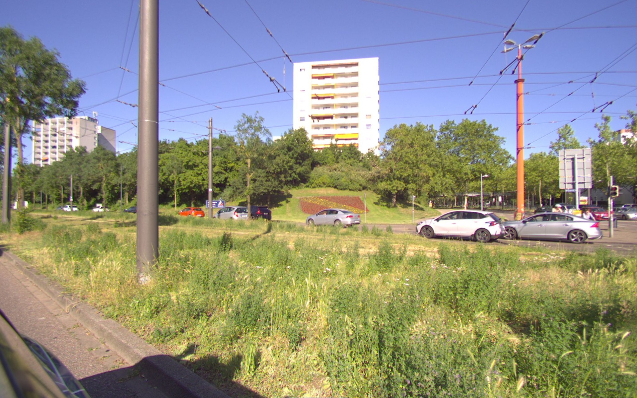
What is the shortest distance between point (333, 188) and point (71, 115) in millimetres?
41206

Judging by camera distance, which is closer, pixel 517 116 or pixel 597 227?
pixel 597 227

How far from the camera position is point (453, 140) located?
7567cm

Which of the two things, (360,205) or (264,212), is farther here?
(360,205)

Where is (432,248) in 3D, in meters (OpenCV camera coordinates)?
(4.04, 1.67, 11.25)

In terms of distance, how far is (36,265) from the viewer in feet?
24.3

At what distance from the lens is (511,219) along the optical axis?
14.3 metres

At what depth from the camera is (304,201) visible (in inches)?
1874

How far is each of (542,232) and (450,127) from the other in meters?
61.0

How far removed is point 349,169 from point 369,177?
4.63 metres

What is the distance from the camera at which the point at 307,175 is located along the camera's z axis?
179 ft

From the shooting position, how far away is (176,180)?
49.3 metres

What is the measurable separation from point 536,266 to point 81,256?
10.3 metres

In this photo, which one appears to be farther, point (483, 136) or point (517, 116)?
point (483, 136)

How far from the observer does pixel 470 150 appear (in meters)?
70.3

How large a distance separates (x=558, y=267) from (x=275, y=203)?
42.2 m

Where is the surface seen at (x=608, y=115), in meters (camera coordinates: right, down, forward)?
(39.01, -10.55, 43.79)

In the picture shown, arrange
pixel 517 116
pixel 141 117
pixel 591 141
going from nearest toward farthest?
pixel 141 117 < pixel 517 116 < pixel 591 141

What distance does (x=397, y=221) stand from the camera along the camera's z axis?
37.7 meters

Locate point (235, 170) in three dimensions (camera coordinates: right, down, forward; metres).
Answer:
(-13.05, -4.41, 55.22)

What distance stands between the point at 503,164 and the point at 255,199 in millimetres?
50078

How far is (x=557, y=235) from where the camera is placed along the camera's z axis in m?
15.7

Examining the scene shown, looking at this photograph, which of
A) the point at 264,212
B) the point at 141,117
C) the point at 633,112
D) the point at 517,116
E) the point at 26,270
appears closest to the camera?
the point at 141,117
